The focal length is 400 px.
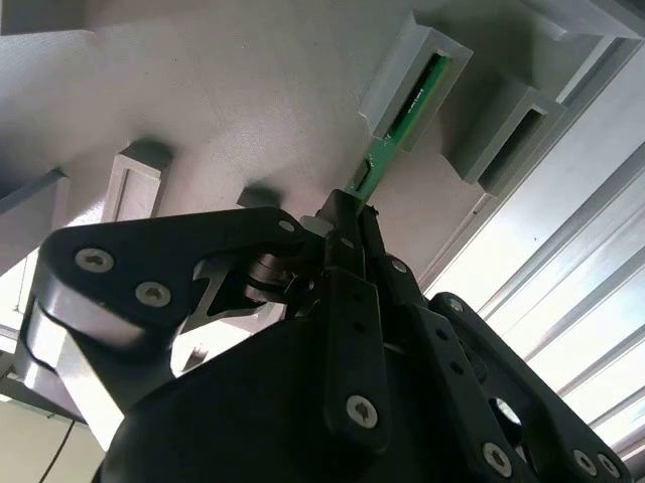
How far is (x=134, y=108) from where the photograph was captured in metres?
0.149

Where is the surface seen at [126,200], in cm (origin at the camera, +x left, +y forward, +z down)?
(7.8, 16.0, -1.5)

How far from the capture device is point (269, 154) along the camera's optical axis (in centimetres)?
15.7

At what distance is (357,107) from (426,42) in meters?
0.036

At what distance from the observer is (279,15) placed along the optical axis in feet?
0.434

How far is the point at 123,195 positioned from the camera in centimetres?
15.9

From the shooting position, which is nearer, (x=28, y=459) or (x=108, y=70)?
(x=108, y=70)

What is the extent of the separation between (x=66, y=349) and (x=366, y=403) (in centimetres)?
5.4

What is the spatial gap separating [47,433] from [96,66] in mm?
1553

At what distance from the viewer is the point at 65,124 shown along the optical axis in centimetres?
15.3

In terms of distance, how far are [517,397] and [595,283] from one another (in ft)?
0.416

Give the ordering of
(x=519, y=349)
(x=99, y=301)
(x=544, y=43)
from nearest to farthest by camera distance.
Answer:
(x=99, y=301) → (x=544, y=43) → (x=519, y=349)

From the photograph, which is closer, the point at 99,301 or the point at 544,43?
the point at 99,301

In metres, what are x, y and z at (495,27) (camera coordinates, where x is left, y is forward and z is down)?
(-0.059, 0.133, -0.071)

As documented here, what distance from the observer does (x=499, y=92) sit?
0.459 ft

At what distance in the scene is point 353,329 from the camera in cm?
8.3

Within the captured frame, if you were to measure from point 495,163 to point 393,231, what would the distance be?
0.051 meters

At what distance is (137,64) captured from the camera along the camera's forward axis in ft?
0.463

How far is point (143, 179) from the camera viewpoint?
0.155m

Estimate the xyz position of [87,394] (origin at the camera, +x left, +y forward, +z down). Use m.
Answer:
(0.041, 0.070, 0.028)

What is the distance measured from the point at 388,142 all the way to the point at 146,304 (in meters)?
0.097

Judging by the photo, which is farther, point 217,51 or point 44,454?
point 44,454

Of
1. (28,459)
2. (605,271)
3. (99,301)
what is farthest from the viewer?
(28,459)
